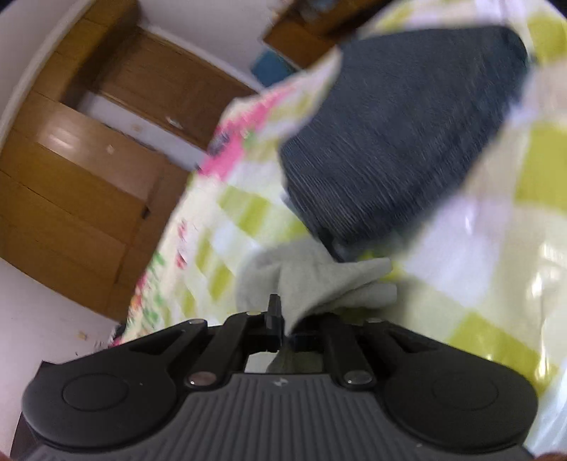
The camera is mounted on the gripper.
**Of pixel (x=437, y=163) and pixel (x=188, y=235), which has the smaller depth?**
pixel (x=437, y=163)

**Locate the dark folded garment and estimate the distance from the camera (cm).**
(x=400, y=135), 15.0 cm

